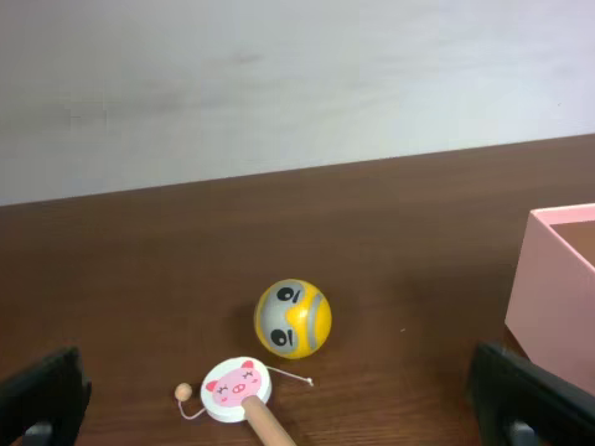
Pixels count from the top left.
Operator: Identify whichever of the surface at (366, 196) and the pig-face rattle drum at pixel (237, 384) lies farther from the camera.
Robot: It's the surface at (366, 196).
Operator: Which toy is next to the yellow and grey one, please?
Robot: The pig-faced rattle drum
Operator: Estimate, in the real 3D scene, the distance from the pig-face rattle drum at pixel (237, 384) to the yellow face ball at pixel (293, 319). (in cm)
Robot: 6.2 cm or so.
Operator: Ranking the surface at (558, 176) and the surface at (578, 234) by distance from the camera, which comes out farther?
Robot: The surface at (558, 176), it's more distant.
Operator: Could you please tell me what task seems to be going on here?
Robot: Possibly picking up toys from a table
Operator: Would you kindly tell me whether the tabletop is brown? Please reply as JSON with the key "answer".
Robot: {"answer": "yes"}
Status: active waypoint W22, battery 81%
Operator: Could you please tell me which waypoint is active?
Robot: W22
Operator: Find the depth of the surface at (590, 332). (in cm)
Robot: Roughly 22.3 cm.
